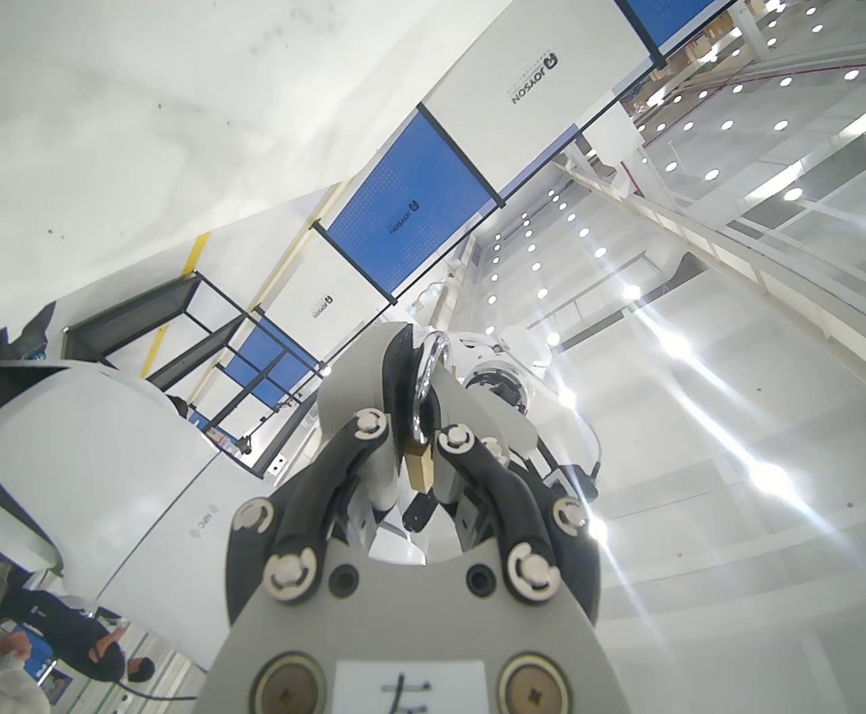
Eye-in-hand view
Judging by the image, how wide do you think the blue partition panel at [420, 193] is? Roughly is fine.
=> 90 centimetres
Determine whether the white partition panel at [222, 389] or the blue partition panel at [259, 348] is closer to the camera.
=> the blue partition panel
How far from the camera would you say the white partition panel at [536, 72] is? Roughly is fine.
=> 225 centimetres
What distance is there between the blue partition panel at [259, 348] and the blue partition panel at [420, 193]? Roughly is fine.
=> 310 centimetres
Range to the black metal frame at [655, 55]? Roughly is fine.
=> 202 centimetres
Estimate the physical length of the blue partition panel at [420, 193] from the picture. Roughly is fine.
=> 138 centimetres
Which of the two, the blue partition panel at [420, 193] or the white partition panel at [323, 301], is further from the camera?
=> the white partition panel
